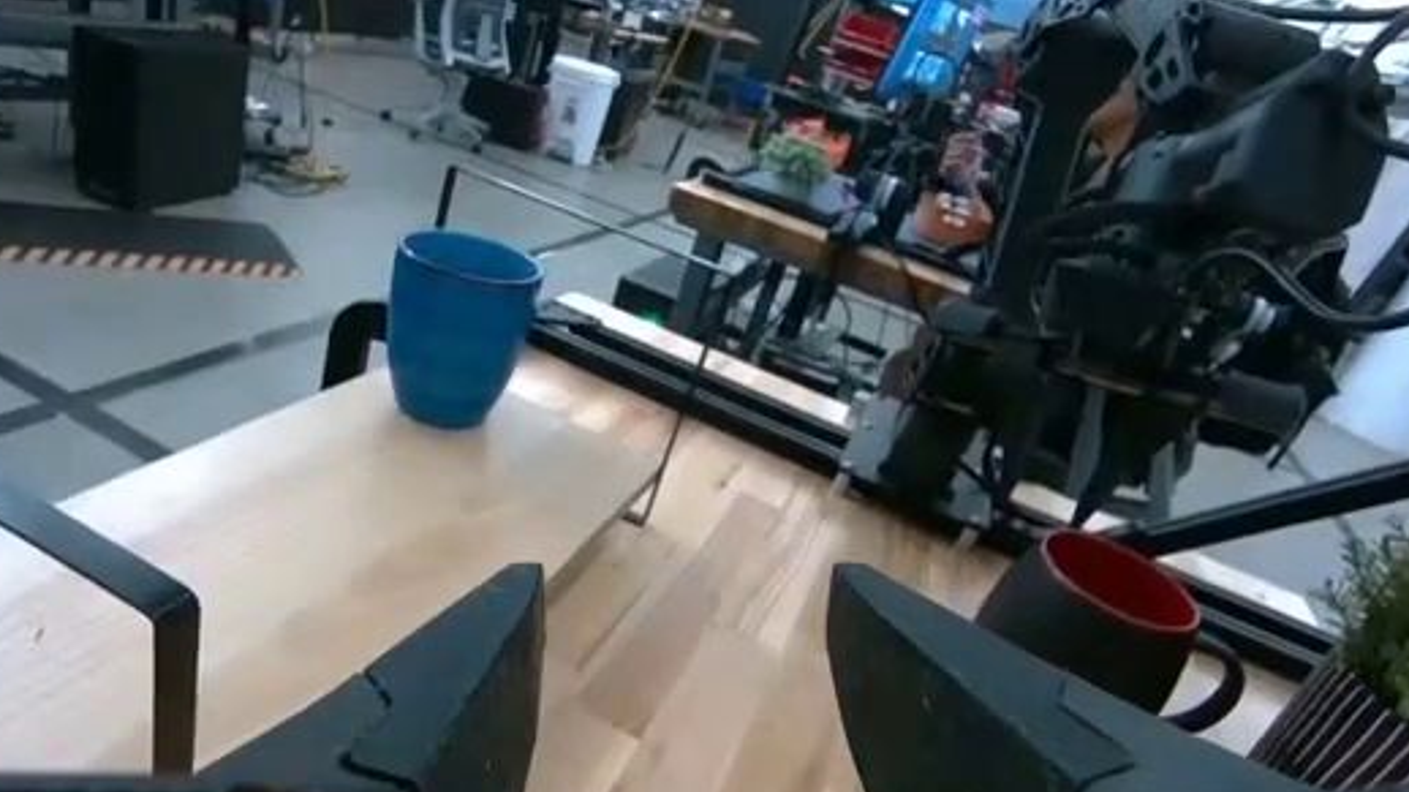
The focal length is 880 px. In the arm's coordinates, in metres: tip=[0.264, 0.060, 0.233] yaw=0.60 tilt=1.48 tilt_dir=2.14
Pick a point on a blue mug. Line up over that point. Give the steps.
Blue mug: at (463, 289)
Spot straight below the gripper: below the image
Gap right in the image ≈ -0.076 m
Gap up in the image ≈ 0.389 m
Image right, in the arm's axes = (cos(yaw), sin(yaw)) = (cos(0.60), sin(0.60)) = (0.825, 0.565)
Image up, in the arm's axes = (-sin(yaw), cos(yaw)) = (-0.565, 0.825)
Move = gap right × image right + gap up × image up = -0.076 × (0.825, 0.565) + 0.389 × (-0.565, 0.825) = (-0.282, 0.278) m
New position = tip + move = (0.264, 0.060) + (-0.282, 0.278) = (-0.018, 0.338) m
Distance to move = √((-0.282)² + 0.278²) = 0.396 m
Already lined up (within 0.02 m)? 0.396 ≥ 0.02, so no
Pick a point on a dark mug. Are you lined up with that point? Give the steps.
Dark mug: at (1086, 605)
Spot straight below the gripper: below the image
Gap right in the image ≈ 0.267 m
Gap up in the image ≈ 0.274 m
Image right, in the arm's axes = (cos(yaw), sin(yaw)) = (cos(0.60), sin(0.60)) = (0.825, 0.565)
Image up, in the arm's axes = (-sin(yaw), cos(yaw)) = (-0.565, 0.825)
Move = gap right × image right + gap up × image up = 0.267 × (0.825, 0.565) + 0.274 × (-0.565, 0.825) = (0.065, 0.377) m
New position = tip + move = (0.264, 0.060) + (0.065, 0.377) = (0.329, 0.437) m
Distance to move = √(0.065² + 0.377²) = 0.383 m
Lined up (within 0.02 m)? 0.383 ≥ 0.02, so no
